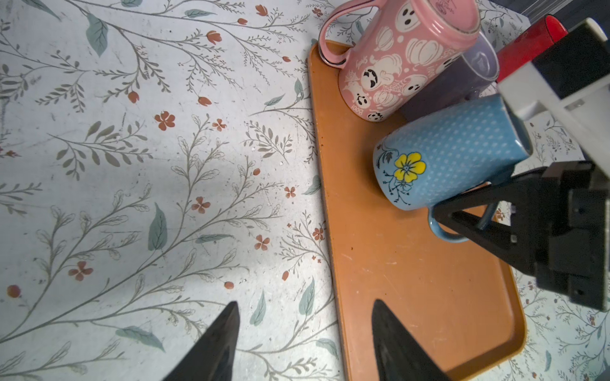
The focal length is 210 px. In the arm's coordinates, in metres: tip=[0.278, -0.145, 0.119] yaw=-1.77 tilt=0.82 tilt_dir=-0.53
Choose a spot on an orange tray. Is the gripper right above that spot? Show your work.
Orange tray: pixel (412, 280)
Spot straight below the gripper: (263, 288)
Error right in the picture ~ 0.168 m
Error up in the picture ~ 0.001 m
Picture right, in the arm's axes = (cos(yaw), sin(yaw)) = (cos(-1.77), sin(-1.77)) = (-0.198, -0.980)
Picture up, in the arm's axes = (-sin(yaw), cos(yaw)) = (0.980, -0.198)
Move = error right * picture right + error up * picture up = 0.168 * (-0.198, -0.980) + 0.001 * (0.980, -0.198) = (-0.032, -0.165) m
New position = tip + move = (0.278, -0.145) + (-0.032, -0.165) = (0.246, -0.310) m
Distance to move = sqrt((-0.032)**2 + (-0.165)**2) = 0.168 m
Lined up (within 0.02 m)? 0.168 >= 0.02, so no
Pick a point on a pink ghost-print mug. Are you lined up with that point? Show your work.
Pink ghost-print mug: pixel (396, 56)
Spot straight below the gripper: (263, 288)
Error right in the picture ~ 0.097 m
Error up in the picture ~ 0.189 m
Picture right, in the arm's axes = (cos(yaw), sin(yaw)) = (cos(-1.77), sin(-1.77)) = (-0.198, -0.980)
Picture up, in the arm's axes = (-sin(yaw), cos(yaw)) = (0.980, -0.198)
Move = error right * picture right + error up * picture up = 0.097 * (-0.198, -0.980) + 0.189 * (0.980, -0.198) = (0.166, -0.132) m
New position = tip + move = (0.278, -0.145) + (0.166, -0.132) = (0.444, -0.277) m
Distance to move = sqrt(0.166**2 + (-0.132)**2) = 0.212 m
Lined up (within 0.02 m)? 0.212 >= 0.02, so no
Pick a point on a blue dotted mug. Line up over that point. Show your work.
Blue dotted mug: pixel (455, 151)
Spot straight below the gripper: (263, 288)
Error right in the picture ~ 0.127 m
Error up in the picture ~ 0.097 m
Picture right, in the arm's axes = (cos(yaw), sin(yaw)) = (cos(-1.77), sin(-1.77)) = (-0.198, -0.980)
Picture up, in the arm's axes = (-sin(yaw), cos(yaw)) = (0.980, -0.198)
Move = error right * picture right + error up * picture up = 0.127 * (-0.198, -0.980) + 0.097 * (0.980, -0.198) = (0.070, -0.144) m
New position = tip + move = (0.278, -0.145) + (0.070, -0.144) = (0.348, -0.289) m
Distance to move = sqrt(0.070**2 + (-0.144)**2) = 0.160 m
Lined up already (within 0.02 m)? 0.160 >= 0.02, so no
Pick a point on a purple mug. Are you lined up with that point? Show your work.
Purple mug: pixel (462, 78)
Spot straight below the gripper: (263, 288)
Error right in the picture ~ 0.192 m
Error up in the picture ~ 0.199 m
Picture right, in the arm's axes = (cos(yaw), sin(yaw)) = (cos(-1.77), sin(-1.77)) = (-0.198, -0.980)
Picture up, in the arm's axes = (-sin(yaw), cos(yaw)) = (0.980, -0.198)
Move = error right * picture right + error up * picture up = 0.192 * (-0.198, -0.980) + 0.199 * (0.980, -0.198) = (0.157, -0.228) m
New position = tip + move = (0.278, -0.145) + (0.157, -0.228) = (0.435, -0.373) m
Distance to move = sqrt(0.157**2 + (-0.228)**2) = 0.277 m
Lined up (within 0.02 m)? 0.277 >= 0.02, so no
